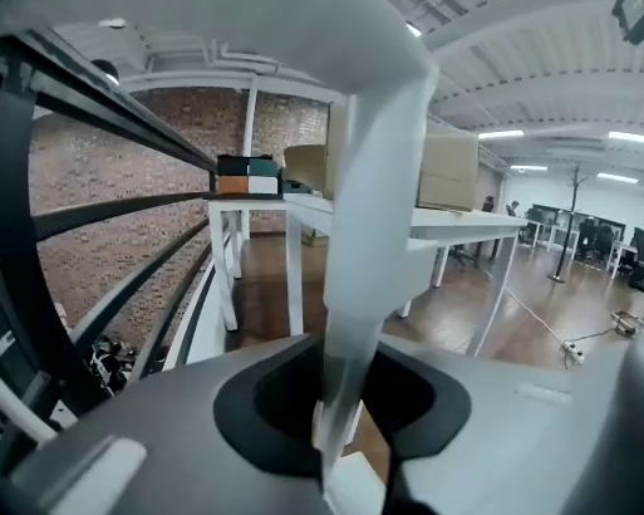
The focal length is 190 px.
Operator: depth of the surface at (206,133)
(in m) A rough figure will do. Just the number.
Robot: 2.08
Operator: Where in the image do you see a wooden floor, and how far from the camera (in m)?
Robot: (458,317), 1.16 m
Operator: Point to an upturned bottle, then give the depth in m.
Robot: Upturned bottle not visible.
